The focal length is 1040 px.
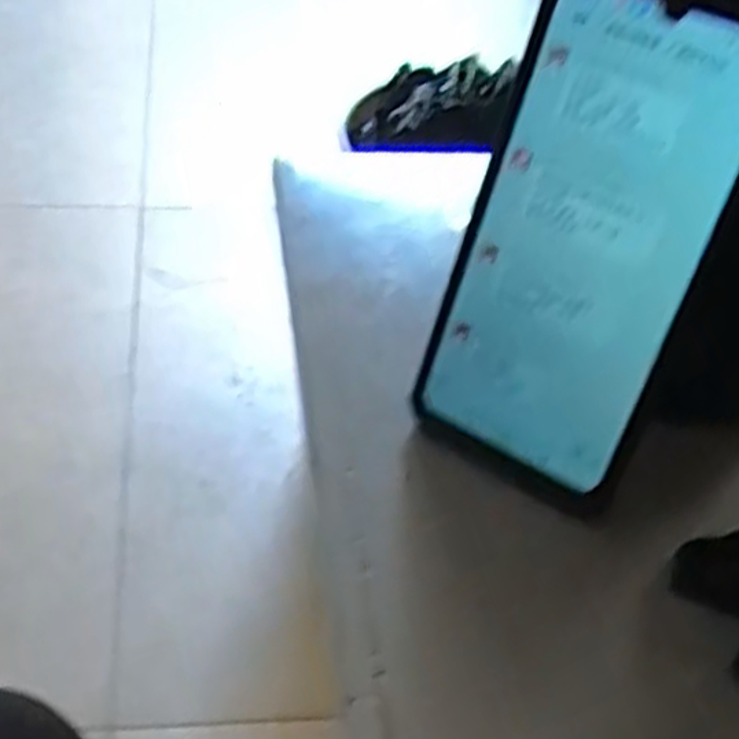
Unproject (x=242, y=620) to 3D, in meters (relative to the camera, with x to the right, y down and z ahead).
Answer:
(-0.118, 0.233, 0.975)

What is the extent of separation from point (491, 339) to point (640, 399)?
0.053 metres

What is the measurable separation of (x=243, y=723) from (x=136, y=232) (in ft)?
2.435

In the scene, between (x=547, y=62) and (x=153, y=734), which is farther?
(x=153, y=734)

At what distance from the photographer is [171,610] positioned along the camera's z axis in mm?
1015

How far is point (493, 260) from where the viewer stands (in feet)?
1.162

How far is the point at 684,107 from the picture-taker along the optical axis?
1.011 feet

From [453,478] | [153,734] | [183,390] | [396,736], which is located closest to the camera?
[396,736]

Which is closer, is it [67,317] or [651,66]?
[651,66]

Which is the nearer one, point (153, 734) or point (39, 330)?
point (153, 734)

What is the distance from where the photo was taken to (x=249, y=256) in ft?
4.523

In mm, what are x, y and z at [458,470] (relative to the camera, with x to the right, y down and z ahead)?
(32, 37, 383)

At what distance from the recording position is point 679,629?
1.118 feet

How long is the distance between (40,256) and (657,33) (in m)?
1.149

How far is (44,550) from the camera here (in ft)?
3.464

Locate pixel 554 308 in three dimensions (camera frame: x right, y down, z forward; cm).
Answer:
(6.1, -2.0, 34.7)

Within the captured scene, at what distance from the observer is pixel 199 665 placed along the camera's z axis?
96.8 cm

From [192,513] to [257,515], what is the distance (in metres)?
0.076

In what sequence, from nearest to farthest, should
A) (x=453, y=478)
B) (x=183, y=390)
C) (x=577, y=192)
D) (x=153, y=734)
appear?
(x=577, y=192) → (x=453, y=478) → (x=153, y=734) → (x=183, y=390)

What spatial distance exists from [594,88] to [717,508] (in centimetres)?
15.7

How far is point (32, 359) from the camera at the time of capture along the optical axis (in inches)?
49.09

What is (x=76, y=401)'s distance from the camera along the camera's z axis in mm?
1208

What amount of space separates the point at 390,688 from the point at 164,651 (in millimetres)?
728
